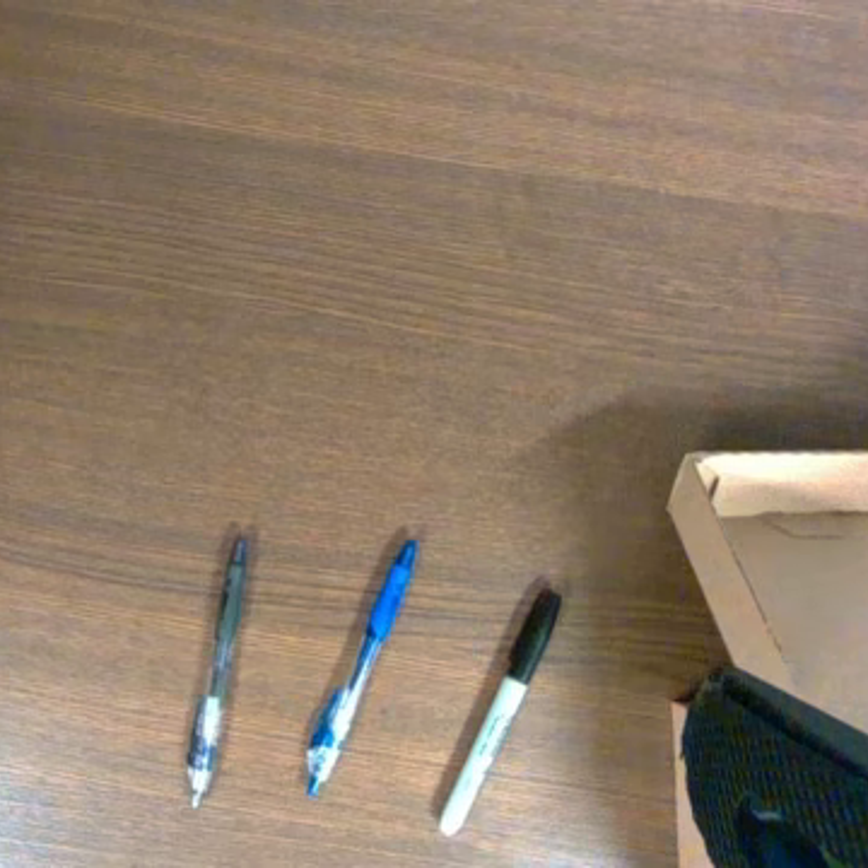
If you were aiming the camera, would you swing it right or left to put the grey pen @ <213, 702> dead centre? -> Left
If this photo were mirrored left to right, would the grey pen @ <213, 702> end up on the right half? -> Yes
